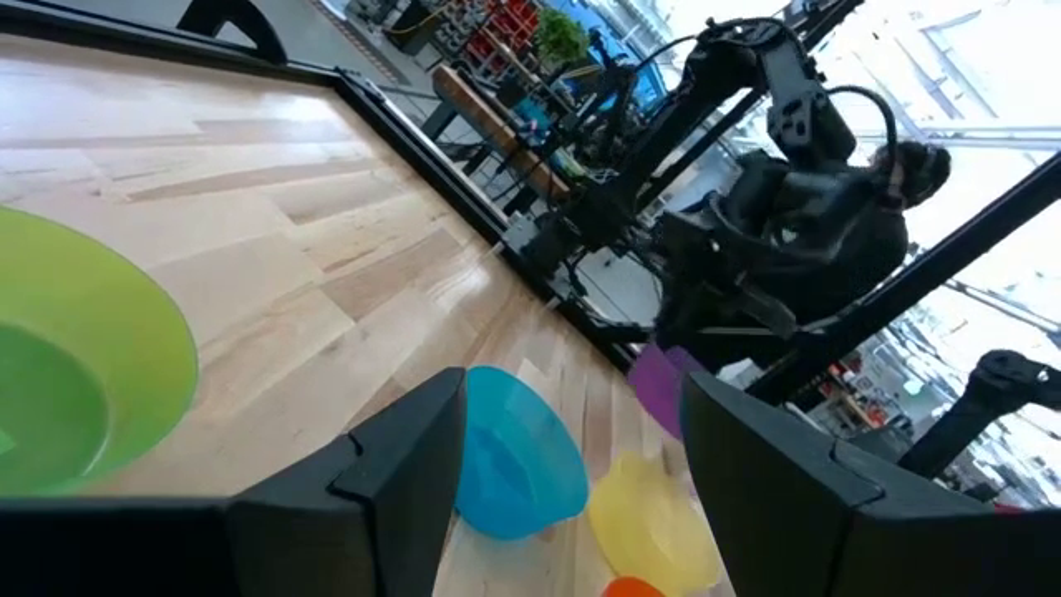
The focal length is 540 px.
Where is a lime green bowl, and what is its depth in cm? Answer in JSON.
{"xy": [96, 347], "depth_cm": 22.3}
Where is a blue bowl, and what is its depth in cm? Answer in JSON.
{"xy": [524, 483], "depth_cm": 39.1}
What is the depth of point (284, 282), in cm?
36.3
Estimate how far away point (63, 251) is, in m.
0.207
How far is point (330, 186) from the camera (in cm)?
51.7
